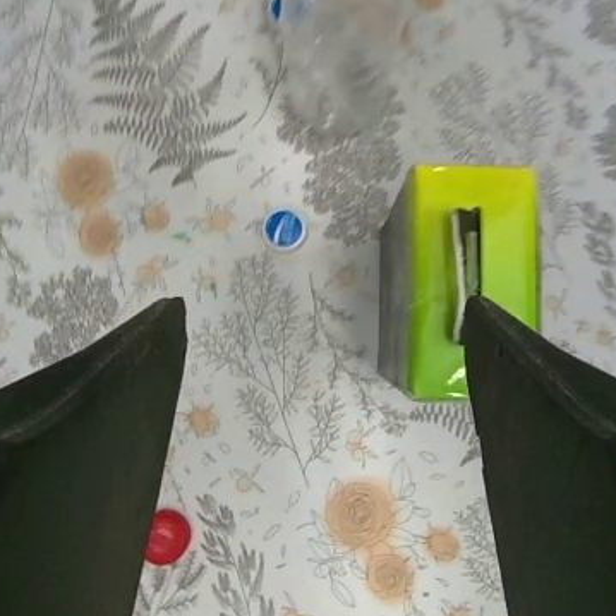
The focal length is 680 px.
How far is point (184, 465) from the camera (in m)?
0.435
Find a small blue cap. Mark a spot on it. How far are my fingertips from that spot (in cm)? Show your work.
Where the fingertips would meet: at (323, 314), depth ≈ 14.9 cm
Small blue cap: at (285, 229), depth ≈ 44.6 cm
Ahead = object depth - fingertip depth = 44.6 - 14.9 = 29.7 cm
Right of the fingertips ≈ -2.8 cm
Down from the fingertips ≈ -1.8 cm
Straight-line distance = √(ahead² + right² + down²) = √(29.7² + (-2.8)² + (-1.8)²) = 29.9 cm
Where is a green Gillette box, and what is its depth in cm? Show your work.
Location: (460, 229)
Edges: (457, 399), (460, 166)
Size in pixels = √((460 - 457)² + (399 - 166)²) = 233 px
Real size ≈ 9.5 cm
Distance from the camera = focal length × real size / size in pixels = 680 × 9.5 / 233 = 27.7 cm
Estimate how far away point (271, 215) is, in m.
0.448
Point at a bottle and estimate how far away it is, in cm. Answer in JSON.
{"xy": [338, 9], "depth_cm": 31.0}
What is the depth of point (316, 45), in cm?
33.1
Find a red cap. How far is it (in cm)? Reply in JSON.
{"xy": [170, 532], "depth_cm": 41.9}
